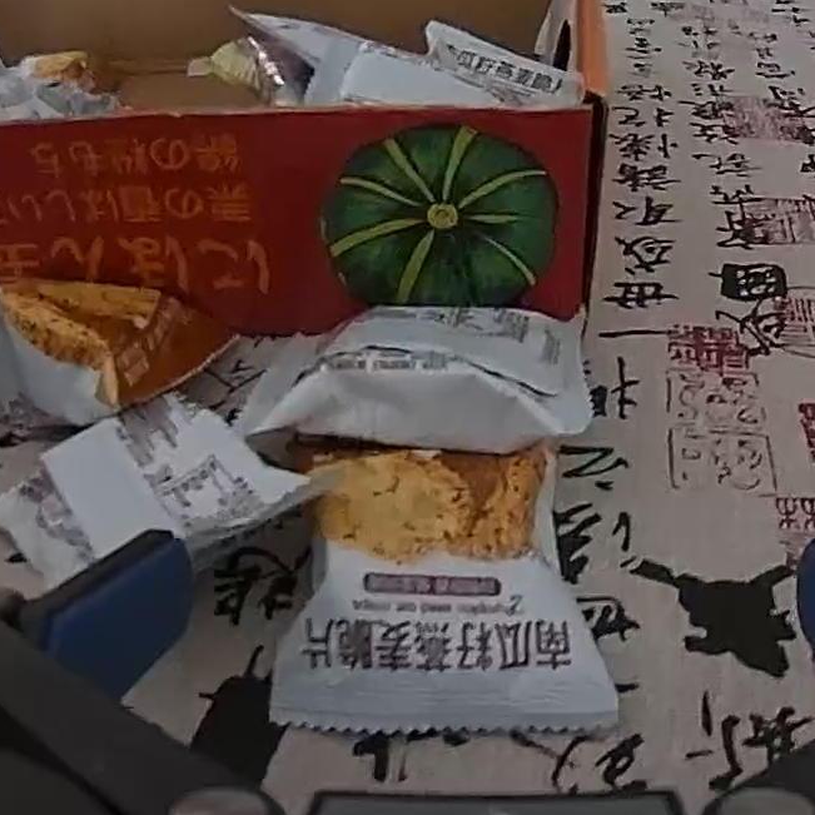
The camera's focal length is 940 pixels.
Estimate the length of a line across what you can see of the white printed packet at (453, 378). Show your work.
Actual size ≈ 7.6 cm
Edge pixels: (264, 371), (588, 384)
Size in pixels = sqrt((588 - 264)^2 + (384 - 371)^2) = 324 px
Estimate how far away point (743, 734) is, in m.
0.154
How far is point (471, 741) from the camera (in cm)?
15.6
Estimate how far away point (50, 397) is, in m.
0.204
